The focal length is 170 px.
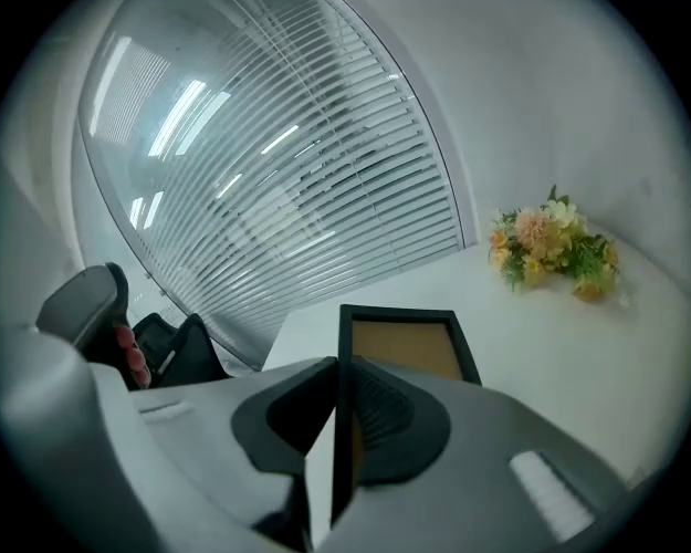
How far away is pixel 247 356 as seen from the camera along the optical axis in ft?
2.633

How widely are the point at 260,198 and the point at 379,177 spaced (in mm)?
268

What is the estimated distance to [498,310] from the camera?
0.614ft

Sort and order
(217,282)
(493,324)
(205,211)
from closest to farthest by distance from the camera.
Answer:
(493,324) < (205,211) < (217,282)

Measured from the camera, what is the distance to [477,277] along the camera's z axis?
25.2 cm

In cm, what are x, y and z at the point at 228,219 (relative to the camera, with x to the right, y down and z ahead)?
(-30.5, -14.7, 36.8)

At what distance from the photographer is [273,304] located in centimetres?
52.7

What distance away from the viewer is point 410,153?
0.869 ft

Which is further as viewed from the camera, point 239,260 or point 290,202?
point 239,260

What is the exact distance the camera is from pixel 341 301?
0.410 metres

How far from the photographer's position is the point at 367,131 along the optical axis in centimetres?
25.3

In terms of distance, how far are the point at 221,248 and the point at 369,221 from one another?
42.3 cm

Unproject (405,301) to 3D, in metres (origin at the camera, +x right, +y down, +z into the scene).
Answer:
(0.113, 0.048, 0.306)

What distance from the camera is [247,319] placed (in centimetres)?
59.2

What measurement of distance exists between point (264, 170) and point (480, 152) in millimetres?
445

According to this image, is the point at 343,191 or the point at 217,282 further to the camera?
the point at 217,282

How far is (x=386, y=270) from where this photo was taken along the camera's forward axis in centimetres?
41.5

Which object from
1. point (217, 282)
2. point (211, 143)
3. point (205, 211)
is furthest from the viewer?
point (217, 282)

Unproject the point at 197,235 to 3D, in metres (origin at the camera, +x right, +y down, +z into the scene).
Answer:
(-0.448, -0.123, 0.396)

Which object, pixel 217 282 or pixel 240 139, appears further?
pixel 217 282

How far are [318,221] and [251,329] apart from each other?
0.546 meters

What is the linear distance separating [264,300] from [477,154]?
0.676m

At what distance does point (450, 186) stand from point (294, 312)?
51.0 cm
